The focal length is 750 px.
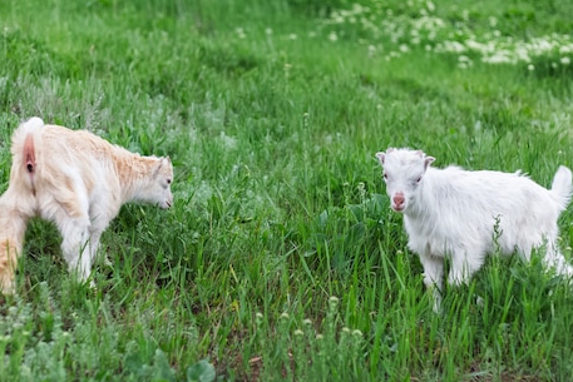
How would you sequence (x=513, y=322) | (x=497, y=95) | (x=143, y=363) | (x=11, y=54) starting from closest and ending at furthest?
(x=143, y=363) < (x=513, y=322) < (x=11, y=54) < (x=497, y=95)

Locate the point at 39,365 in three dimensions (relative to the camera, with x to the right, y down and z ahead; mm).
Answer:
(-1199, 846, 3619)

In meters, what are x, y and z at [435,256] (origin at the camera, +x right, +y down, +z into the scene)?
(1.00, 0.44, 5.03)

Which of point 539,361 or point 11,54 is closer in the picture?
point 539,361

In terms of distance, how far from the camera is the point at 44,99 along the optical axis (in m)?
7.08

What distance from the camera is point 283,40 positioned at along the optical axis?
1145 cm

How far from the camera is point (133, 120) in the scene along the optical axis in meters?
7.41

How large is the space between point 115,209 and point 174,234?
44 cm

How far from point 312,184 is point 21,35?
424cm

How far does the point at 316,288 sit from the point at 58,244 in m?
1.74

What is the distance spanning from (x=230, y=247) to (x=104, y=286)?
36.7 inches

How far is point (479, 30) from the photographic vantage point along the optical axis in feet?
41.3

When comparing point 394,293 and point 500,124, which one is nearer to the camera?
point 394,293

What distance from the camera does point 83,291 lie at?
4.28 m

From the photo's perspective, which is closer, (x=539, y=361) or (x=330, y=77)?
(x=539, y=361)

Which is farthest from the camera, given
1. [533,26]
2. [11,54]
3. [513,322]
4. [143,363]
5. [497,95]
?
[533,26]

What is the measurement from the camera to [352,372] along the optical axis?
3.90 metres

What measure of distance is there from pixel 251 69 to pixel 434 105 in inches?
94.6

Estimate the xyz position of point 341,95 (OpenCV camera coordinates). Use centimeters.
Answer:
(66, -115, 906)

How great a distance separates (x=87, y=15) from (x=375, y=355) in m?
8.53

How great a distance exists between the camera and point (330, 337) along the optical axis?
395 centimetres

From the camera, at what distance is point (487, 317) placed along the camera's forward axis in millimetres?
4492

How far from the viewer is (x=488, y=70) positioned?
1107cm
